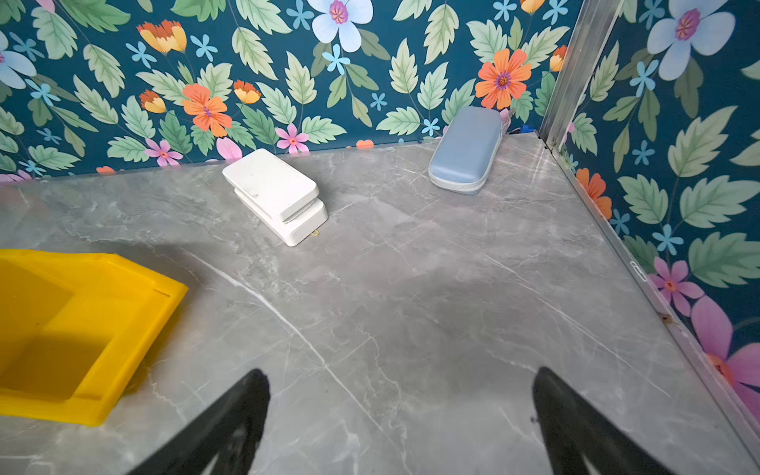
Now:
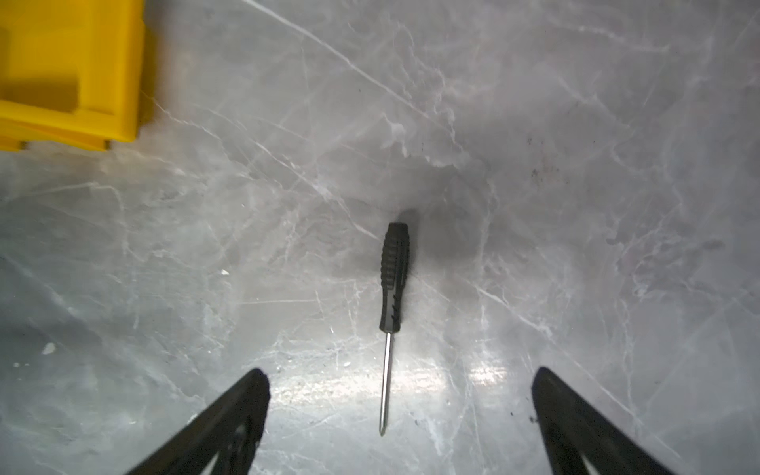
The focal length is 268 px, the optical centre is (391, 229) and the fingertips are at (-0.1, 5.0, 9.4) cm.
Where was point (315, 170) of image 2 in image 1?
out of view
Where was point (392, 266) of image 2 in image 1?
out of view
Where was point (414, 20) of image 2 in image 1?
[381, 334]
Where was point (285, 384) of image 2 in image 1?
out of view
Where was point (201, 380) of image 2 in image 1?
out of view
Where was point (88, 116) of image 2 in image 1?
[75, 404]
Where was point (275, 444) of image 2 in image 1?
out of view
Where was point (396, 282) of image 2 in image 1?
out of view
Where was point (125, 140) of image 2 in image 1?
[94, 425]
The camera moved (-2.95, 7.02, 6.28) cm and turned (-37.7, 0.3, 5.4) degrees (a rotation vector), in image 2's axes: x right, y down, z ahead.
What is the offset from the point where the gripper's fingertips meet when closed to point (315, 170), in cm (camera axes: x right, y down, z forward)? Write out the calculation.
In image 1: out of view, so can't triangulate
Estimated depth ~ 21.4 cm
Right of the camera ~ -6.1 cm
Down from the camera ~ -4.5 cm
From the fingertips = (right, down, depth) - fingertips = (-6.1, -4.5, 21.4) - (-0.1, 5.0, 9.4) = (-6.0, -9.5, 12.0) cm
Between the fingers? no
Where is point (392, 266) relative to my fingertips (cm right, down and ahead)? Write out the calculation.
In image 1: out of view, so can't triangulate
Estimated depth ~ 18.4 cm
Right of the camera ~ 0.0 cm
Down from the camera ~ 2.4 cm
From the fingertips = (right, down, depth) - fingertips = (0.0, 2.4, 18.4) - (-0.1, 5.0, 9.4) = (0.1, -2.6, 9.0) cm
Between the fingers? no
